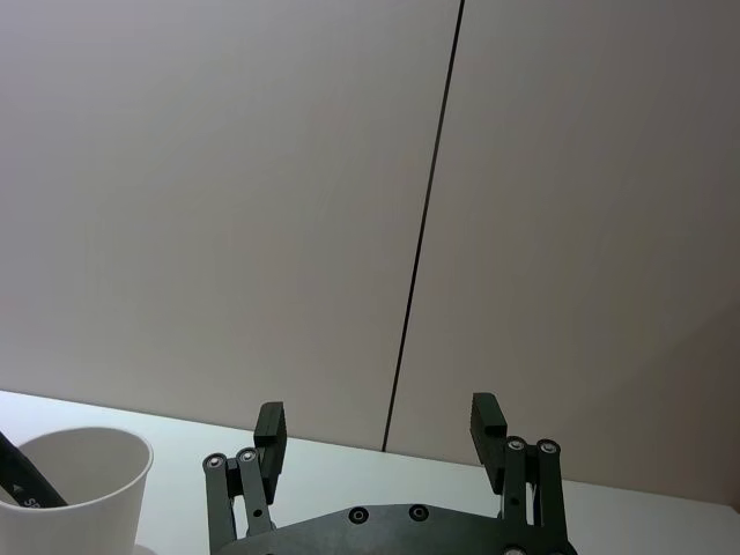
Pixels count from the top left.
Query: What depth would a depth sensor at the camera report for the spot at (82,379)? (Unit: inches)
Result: 21.7 inches.
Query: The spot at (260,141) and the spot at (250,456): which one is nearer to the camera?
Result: The spot at (250,456).
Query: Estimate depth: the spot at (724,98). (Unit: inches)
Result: 17.6 inches.
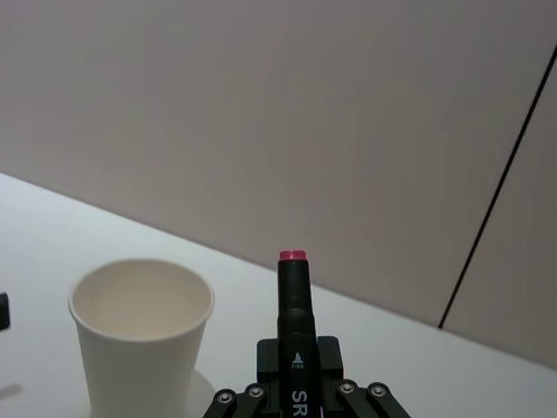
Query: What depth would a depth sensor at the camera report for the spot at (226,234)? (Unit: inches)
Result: 21.7 inches.
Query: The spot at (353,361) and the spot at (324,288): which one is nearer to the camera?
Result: The spot at (353,361).
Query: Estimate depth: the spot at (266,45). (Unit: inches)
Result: 17.8 inches.
